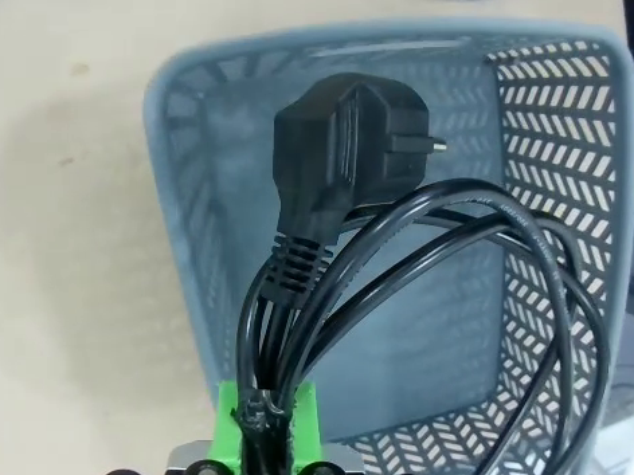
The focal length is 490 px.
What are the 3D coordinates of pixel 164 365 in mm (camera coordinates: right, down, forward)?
(-110, 91, 330)

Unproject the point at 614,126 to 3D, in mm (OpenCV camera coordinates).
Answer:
(152, -60, 214)

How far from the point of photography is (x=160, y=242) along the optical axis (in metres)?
0.306

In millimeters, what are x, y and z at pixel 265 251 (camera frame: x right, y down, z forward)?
(-33, 9, 312)

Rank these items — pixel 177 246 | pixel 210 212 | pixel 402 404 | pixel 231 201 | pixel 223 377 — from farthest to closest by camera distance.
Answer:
pixel 402 404 > pixel 231 201 > pixel 210 212 > pixel 223 377 > pixel 177 246

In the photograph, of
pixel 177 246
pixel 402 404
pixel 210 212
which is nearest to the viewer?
pixel 177 246

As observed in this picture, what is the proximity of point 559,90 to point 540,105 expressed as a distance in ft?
0.070

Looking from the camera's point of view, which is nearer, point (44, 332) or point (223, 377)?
point (223, 377)

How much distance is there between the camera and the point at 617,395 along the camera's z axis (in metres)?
1.599

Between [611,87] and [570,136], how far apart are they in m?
0.047

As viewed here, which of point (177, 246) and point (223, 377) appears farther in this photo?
point (223, 377)

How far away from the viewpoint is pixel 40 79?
0.860 ft

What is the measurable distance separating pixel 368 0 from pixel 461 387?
301 millimetres

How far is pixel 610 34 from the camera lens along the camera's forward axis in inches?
7.42

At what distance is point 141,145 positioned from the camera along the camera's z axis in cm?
28.7

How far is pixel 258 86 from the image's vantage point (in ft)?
0.936

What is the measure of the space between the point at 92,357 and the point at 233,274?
125mm

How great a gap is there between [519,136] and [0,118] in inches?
13.30

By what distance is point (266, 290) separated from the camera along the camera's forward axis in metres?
0.126

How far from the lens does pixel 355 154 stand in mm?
117

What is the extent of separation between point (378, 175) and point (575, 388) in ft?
0.802

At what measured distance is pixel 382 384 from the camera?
0.362 m
